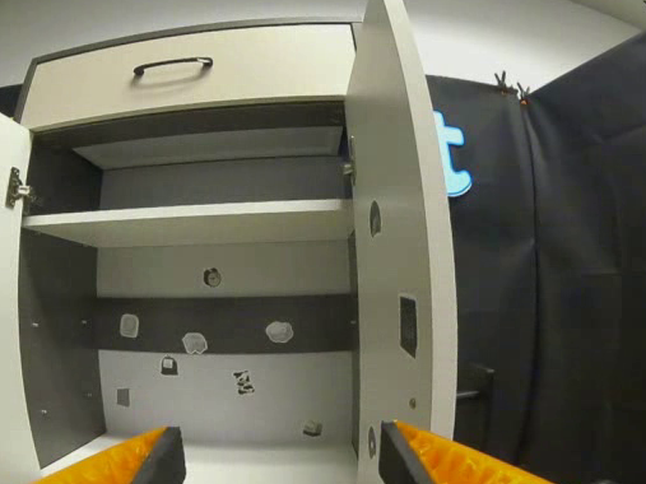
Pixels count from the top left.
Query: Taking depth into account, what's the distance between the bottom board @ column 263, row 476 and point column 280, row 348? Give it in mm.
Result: 273 millimeters
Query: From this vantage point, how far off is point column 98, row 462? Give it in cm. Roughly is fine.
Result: 9 centimeters
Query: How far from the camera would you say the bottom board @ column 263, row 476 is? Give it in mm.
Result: 496 millimeters
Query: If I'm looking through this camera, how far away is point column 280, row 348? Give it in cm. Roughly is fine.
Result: 68 centimeters
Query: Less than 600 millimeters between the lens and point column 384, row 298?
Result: yes
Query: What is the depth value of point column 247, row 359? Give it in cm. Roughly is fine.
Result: 67 centimeters
